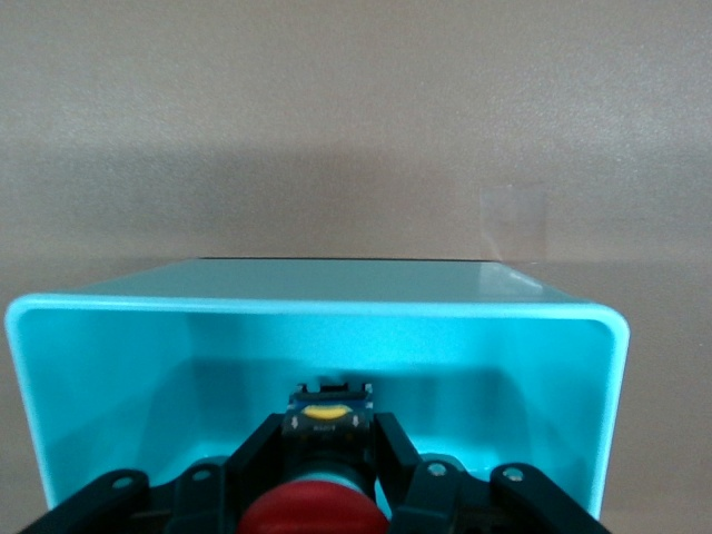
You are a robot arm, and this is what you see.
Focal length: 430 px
pixel of the cyan-blue tray: (112, 356)
pixel (92, 382) depth from viewpoint: 12 centimeters.
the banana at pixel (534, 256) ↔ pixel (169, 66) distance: Can't see any banana.
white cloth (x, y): Not in view.
farther one between pixel (349, 432) and the red button: Pixel (349, 432).
